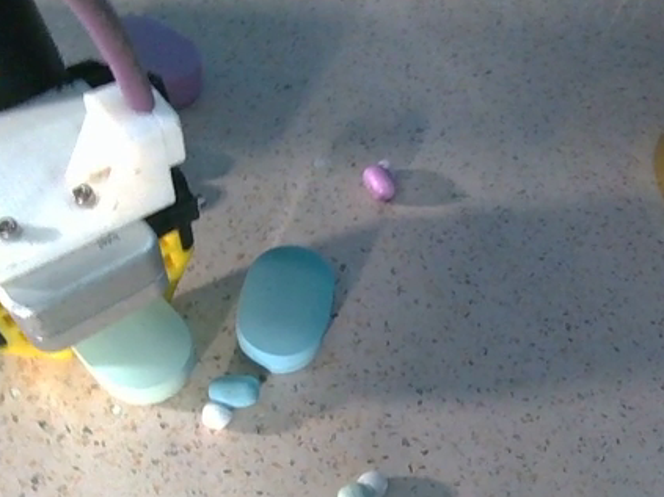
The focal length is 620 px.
In the image, should the closed blue case @ (283, 308) move up or down to reach the lilac case @ (165, 58)?
Answer: up
Quick one: in the image, is the lilac earbud right of the lilac case @ (165, 58) or left of it?
Answer: right
Is the width of the closed blue case @ (283, 308) larger than 20 millimeters? Reply YES or NO.
Answer: YES
The closed blue case @ (283, 308): which way does the lilac case @ (165, 58) have to move to get there, right or left?
Answer: right
Against the closed blue case @ (283, 308), is the lilac earbud down or up in the picture?
Answer: up
